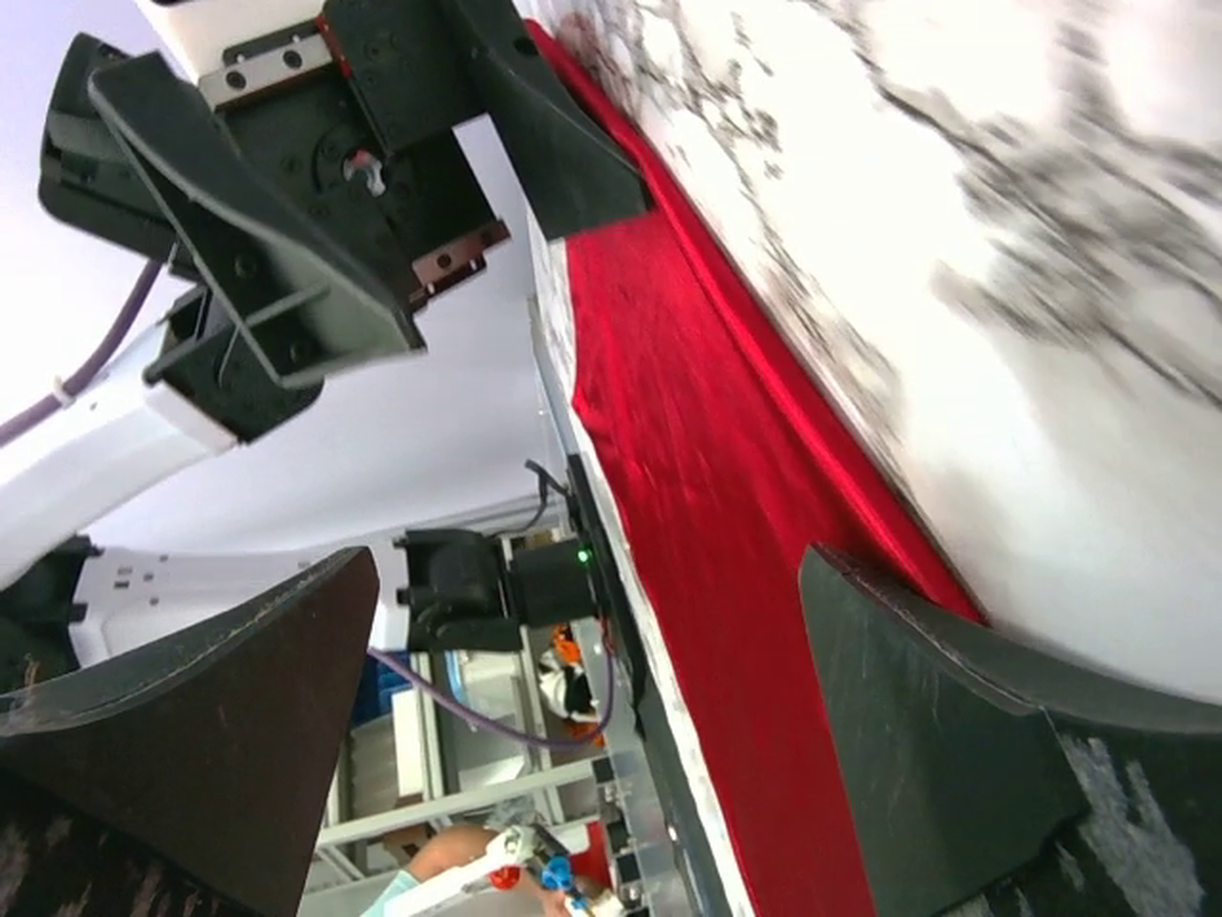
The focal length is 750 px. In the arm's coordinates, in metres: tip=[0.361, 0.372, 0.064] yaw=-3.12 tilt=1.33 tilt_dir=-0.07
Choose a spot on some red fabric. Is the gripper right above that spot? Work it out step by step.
Red fabric: at (732, 467)
Going straight down, the gripper lands at: (809, 515)
Gap right in the picture ≈ -0.043 m
Gap up in the picture ≈ -0.028 m, ignoring height (the point only appears above the landing spot because of the viewpoint)
Picture right, in the arm's axes = (cos(yaw), sin(yaw)) = (cos(-3.12), sin(-3.12)) = (-1.000, -0.022)
Picture up, in the arm's axes = (-sin(yaw), cos(yaw)) = (0.022, -1.000)
Move = gap right × picture right + gap up × picture up = -0.043 × (-1.000, -0.022) + (-0.028) × (0.022, -1.000) = (0.042, 0.029) m
Target = tip + move = (0.361, 0.372) + (0.042, 0.029) = (0.403, 0.401) m
Distance to move = √(0.042² + 0.029²) = 0.051 m
Lined up (within 0.02 m)? 0.051 ≥ 0.02, so no
